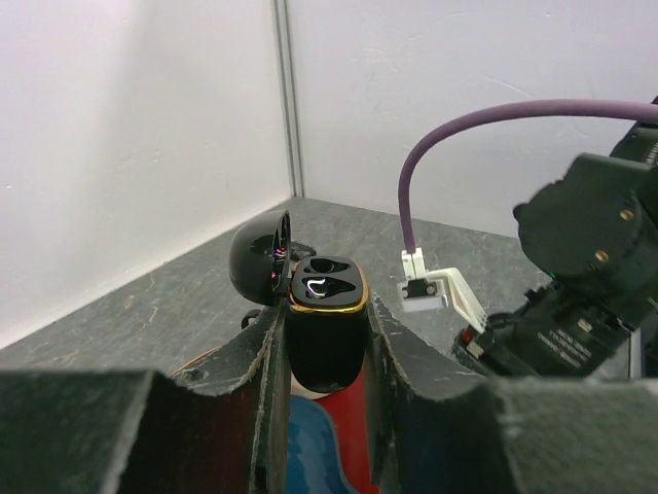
The spot at pixel (x=64, y=298) is less than 110 cm from camera, true? Write 1 for yes and 0 for no.
1
Please report the distance between the lens and the spot at pixel (x=23, y=85). Answer in centimeters.
52.9
In this picture, how far from the camera is the spot at pixel (x=179, y=326)? Answer in centimeters.
56.4
Determine the distance from the spot at pixel (x=396, y=87) to the spot at pixel (x=116, y=65). Answer in centimeters.
49.8
Next: the spot at pixel (x=396, y=87) or the spot at pixel (x=116, y=65), which is closer to the camera?
spot at pixel (x=116, y=65)
Say the depth of the spot at pixel (x=452, y=193). Answer in centimeters.
82.2
